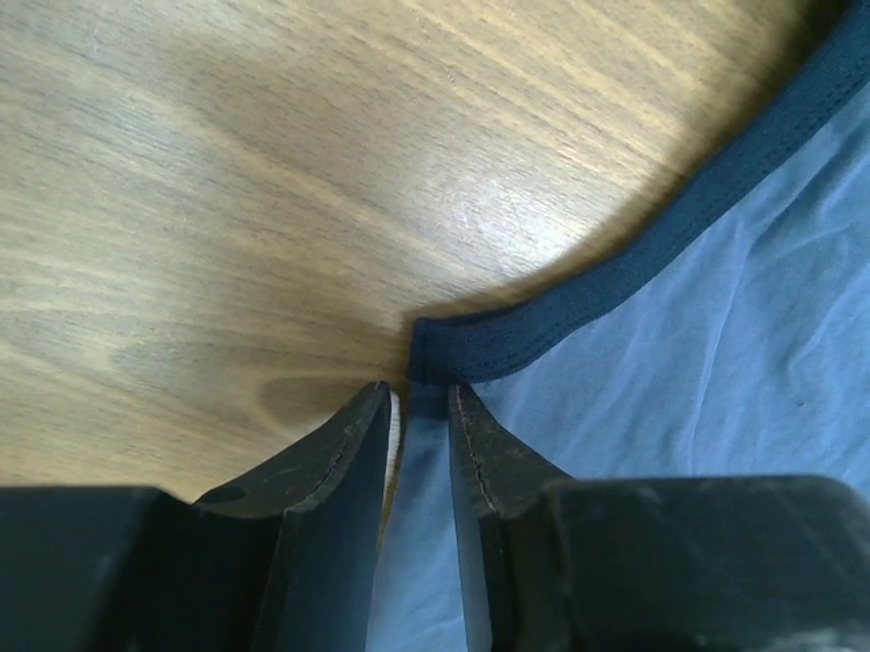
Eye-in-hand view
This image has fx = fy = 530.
Gripper needs clearance from the navy-trimmed strap located at <479, 347>. Right or left? left
Along the horizontal axis of the image, is the navy-trimmed strap located at <479, 347> left or right of the blue cloth located at <711, 359>? left
